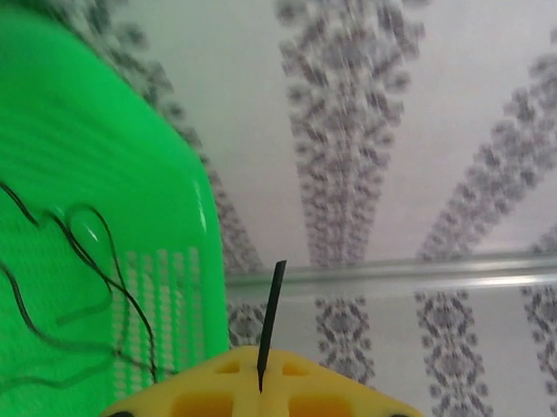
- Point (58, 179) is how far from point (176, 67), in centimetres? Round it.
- approximately 9 cm
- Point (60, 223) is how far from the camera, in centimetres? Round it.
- approximately 27 cm
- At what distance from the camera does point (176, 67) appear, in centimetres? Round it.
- approximately 22 cm
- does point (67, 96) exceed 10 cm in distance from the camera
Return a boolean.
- true
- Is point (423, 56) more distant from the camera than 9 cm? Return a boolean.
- true
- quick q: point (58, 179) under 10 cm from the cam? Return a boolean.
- false
